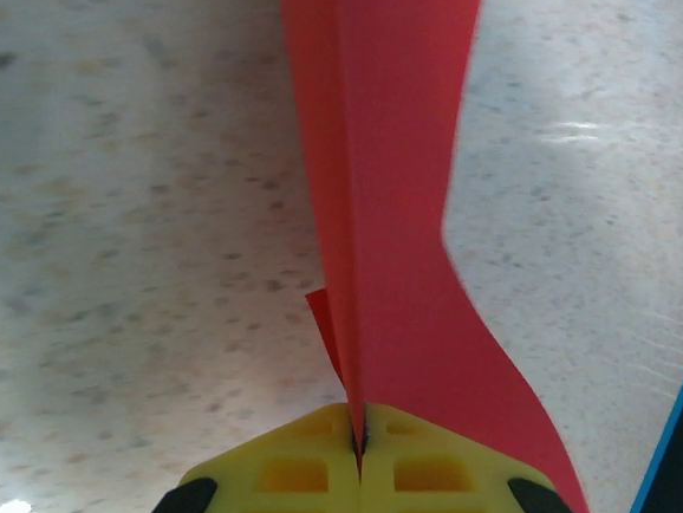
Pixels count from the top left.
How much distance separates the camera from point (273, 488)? about 7.0 cm
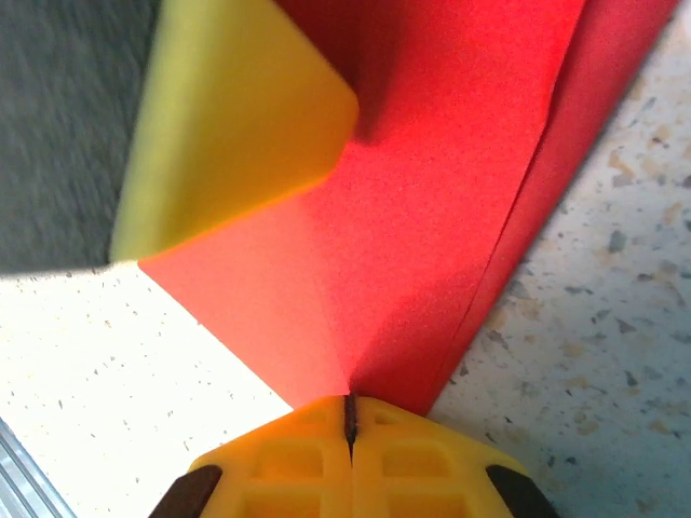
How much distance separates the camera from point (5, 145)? about 3.8 cm
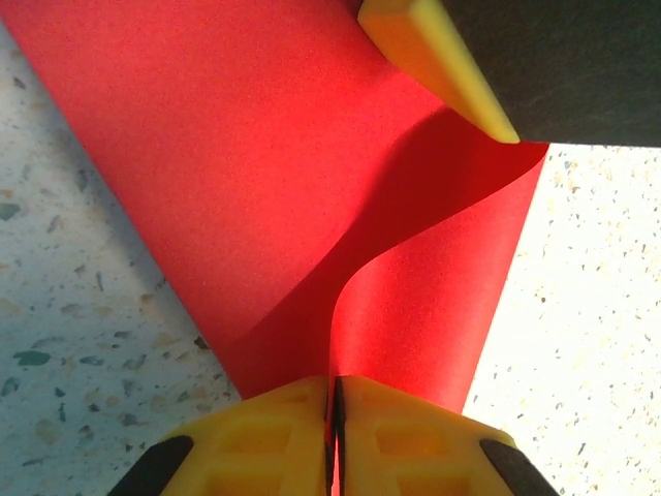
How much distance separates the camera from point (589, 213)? about 13.8 cm
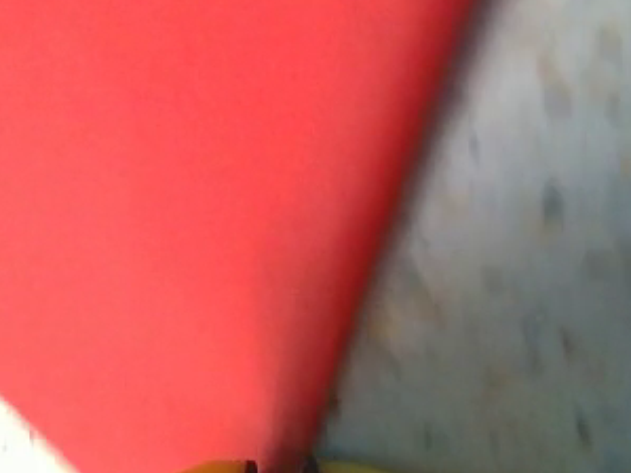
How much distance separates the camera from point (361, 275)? about 8.4 cm
